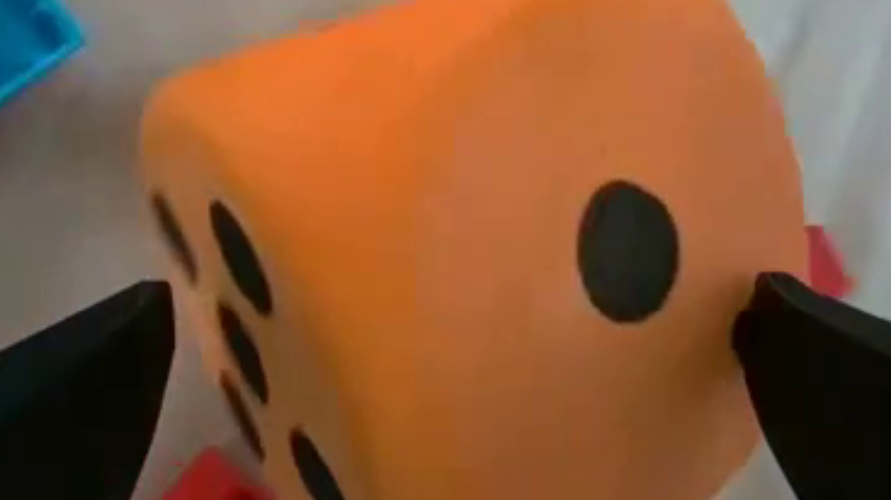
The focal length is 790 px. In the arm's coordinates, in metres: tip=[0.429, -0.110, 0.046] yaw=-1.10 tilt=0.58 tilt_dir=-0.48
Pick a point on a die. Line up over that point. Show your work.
Die: at (477, 185)
Going straight down, the gripper lands at: (456, 309)
Gap right in the image ≈ -0.011 m (as if seen from straight overhead; perspective puts the point's pixel right of the landing spot)
Gap up in the image ≈ 0.018 m
Image right, in the arm's axes = (cos(yaw), sin(yaw)) = (cos(-1.10), sin(-1.10)) = (0.454, -0.891)
Image up, in the arm's axes = (-sin(yaw), cos(yaw)) = (0.891, 0.454)
Move = gap right × image right + gap up × image up = -0.011 × (0.454, -0.891) + 0.018 × (0.891, 0.454) = (0.011, 0.018) m
Target = tip + move = (0.429, -0.110) + (0.011, 0.018) = (0.440, -0.092) m
Distance to move = √(0.011² + 0.018²) = 0.021 m
Lined up to begin with (within 0.02 m)? 0.021 ≥ 0.02, so no
